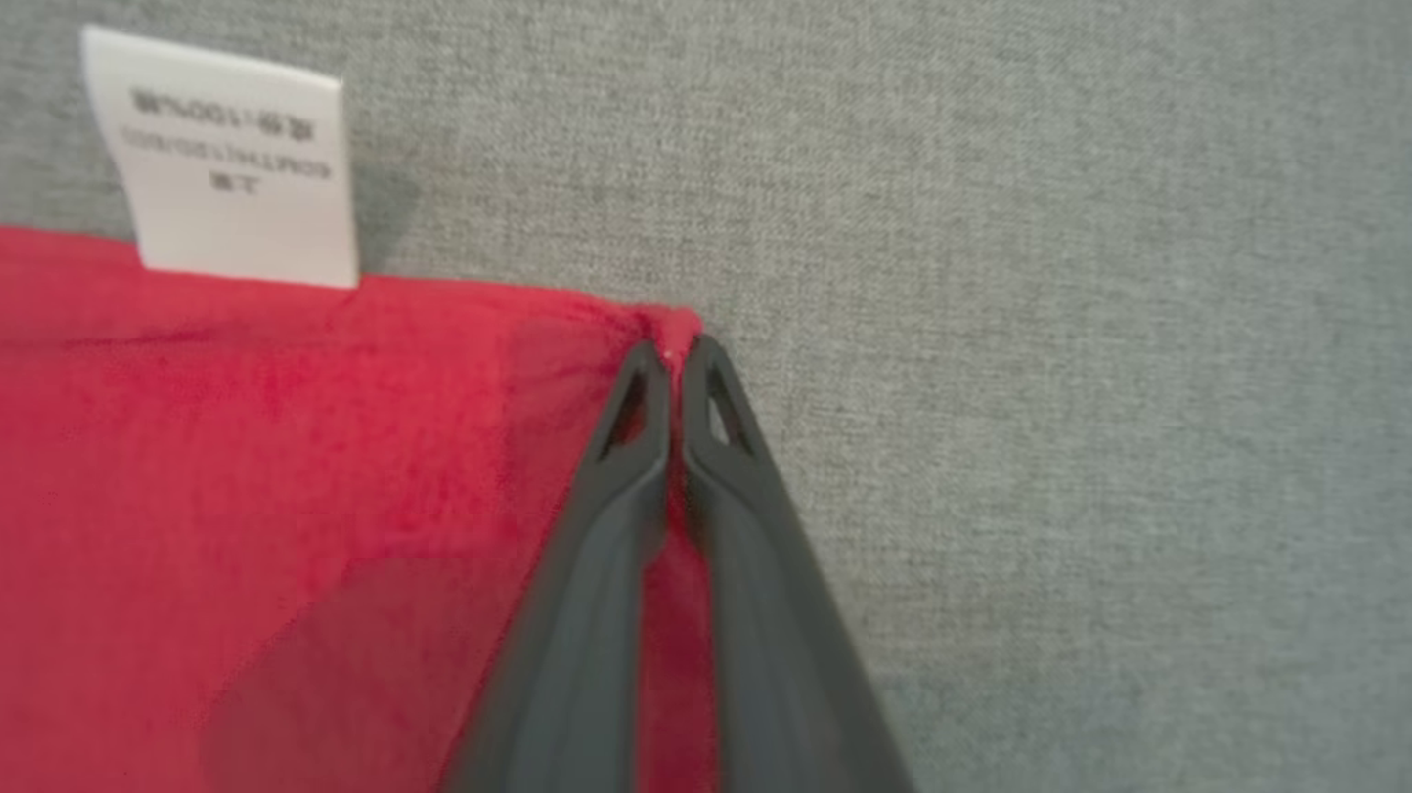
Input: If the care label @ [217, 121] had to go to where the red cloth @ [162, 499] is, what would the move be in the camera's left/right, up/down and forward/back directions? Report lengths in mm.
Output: 18 mm to the left / 45 mm down / 17 mm forward
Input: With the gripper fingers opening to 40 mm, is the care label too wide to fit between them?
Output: no
